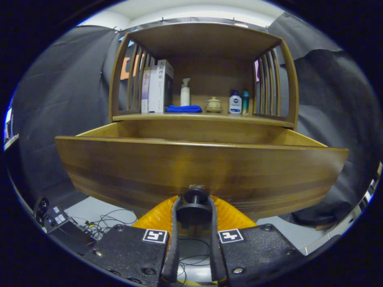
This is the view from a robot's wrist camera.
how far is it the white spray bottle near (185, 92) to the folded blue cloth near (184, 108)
around 13.8 cm
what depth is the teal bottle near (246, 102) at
around 58.1 cm
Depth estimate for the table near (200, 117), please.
around 31.0 cm
